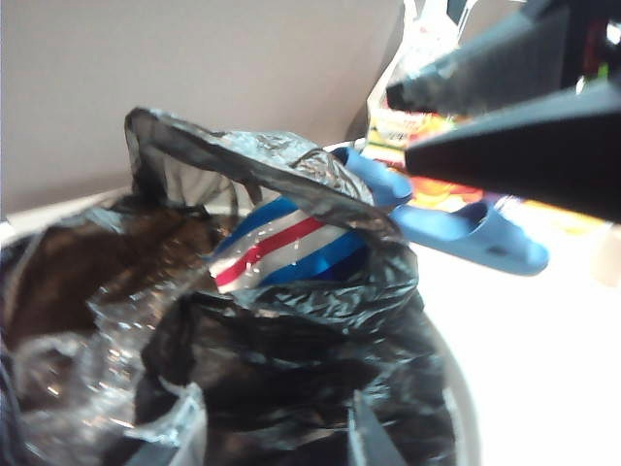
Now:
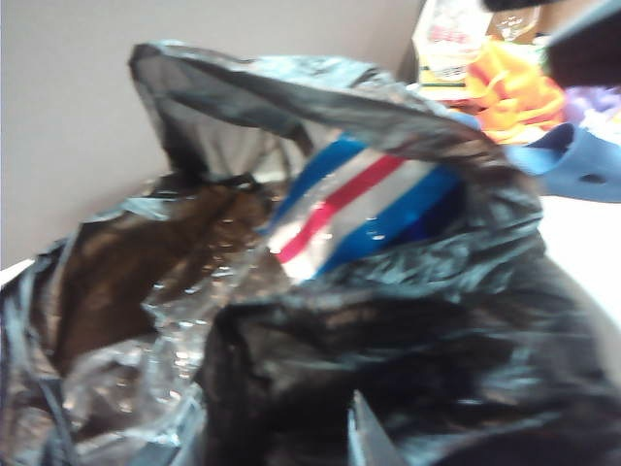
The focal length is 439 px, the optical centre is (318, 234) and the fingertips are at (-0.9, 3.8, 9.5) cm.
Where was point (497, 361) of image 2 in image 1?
[365, 381]
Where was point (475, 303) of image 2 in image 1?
[358, 337]
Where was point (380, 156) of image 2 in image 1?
[308, 217]
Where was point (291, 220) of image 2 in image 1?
[231, 253]
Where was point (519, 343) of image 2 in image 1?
[382, 370]
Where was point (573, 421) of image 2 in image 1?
[405, 430]
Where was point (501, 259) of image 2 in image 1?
[380, 309]
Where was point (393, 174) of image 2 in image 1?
[315, 232]
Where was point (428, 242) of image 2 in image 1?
[333, 286]
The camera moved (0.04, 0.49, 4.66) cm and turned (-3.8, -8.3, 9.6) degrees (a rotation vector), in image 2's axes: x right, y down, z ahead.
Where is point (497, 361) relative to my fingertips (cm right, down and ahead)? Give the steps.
In image 1: (365, 381)
Lens distortion: small
Without the rotation = (365, 381) rotated by (3.8, 8.3, -9.6) degrees = (451, 338)
Parallax in x = 451 − 497 = -46 px
Pixels from centre = 451 − 318 = 133 px
Depth = (focal length × move right − pixels from centre × move ahead) / parallax = (439 × 0.04 − 133 × 4.66) / (-46) = (17.56 − 619.78) / (-46) = -602.22 / (-46) = 13.1 cm
Right of the camera = (x − centre x) × depth / focal length = (497 − 318) × 13.1 / 439 = 5.3 cm
Down from the camera = (y − centre y) × depth / focal length = (361 − 234) × 13.1 / 439 = 3.8 cm
From the fingertips = (right, down, depth) − fingertips = (5.3, 3.8, 13.1) − (-0.9, 3.8, 9.5) = (6.2, 0.0, 3.6) cm
If I closed now, would that point be between the fingertips? no
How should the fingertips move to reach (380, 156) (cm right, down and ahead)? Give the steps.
In image 1: (308, 217)
Lens distortion: small
Without the rotation = (308, 217) rotated by (3.8, 8.3, -9.6) degrees = (366, 184)
Parallax in y = 184 − 156 = 28 px
Pixels from centre = 184 − 234 = -50 px
Depth = (focal length × move down − pixels from centre × move ahead) / parallax = (439 × 0.49 − (-50) × 4.66) / 28 = (215.11 − (-233)) / 28 = 448.11 / 28 = 16.0 cm
Right of the camera = (x − centre x) × depth / focal length = (380 − 318) × 16.0 / 439 = 2.3 cm
Down from the camera = (y − centre y) × depth / focal length = (156 − 234) × 16.0 / 439 = -2.8 cm
From the fingertips = (right, down, depth) − fingertips = (2.3, -2.8, 16.0) − (-0.9, 3.8, 9.5) = (3.2, -6.6, 6.5) cm
If I closed now, would that point be between the fingertips? no
